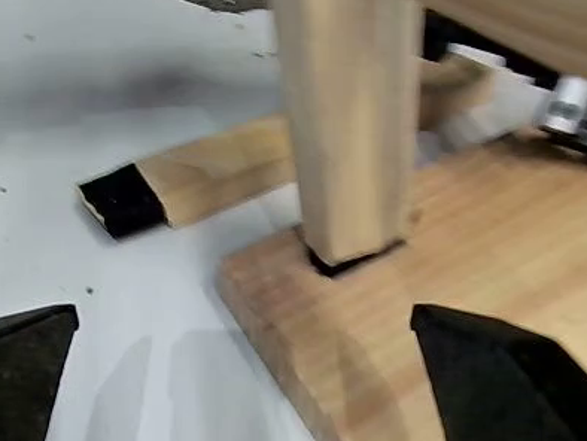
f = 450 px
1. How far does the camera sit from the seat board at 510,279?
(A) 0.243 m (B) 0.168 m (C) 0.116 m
B
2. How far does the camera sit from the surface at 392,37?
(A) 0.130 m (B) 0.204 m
A
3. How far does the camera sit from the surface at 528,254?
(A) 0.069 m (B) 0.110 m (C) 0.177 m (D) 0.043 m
C
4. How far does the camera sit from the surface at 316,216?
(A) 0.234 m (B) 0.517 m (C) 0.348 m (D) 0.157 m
D
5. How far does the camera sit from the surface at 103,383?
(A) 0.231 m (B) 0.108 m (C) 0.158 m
C
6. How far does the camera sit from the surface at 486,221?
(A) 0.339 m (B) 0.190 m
B
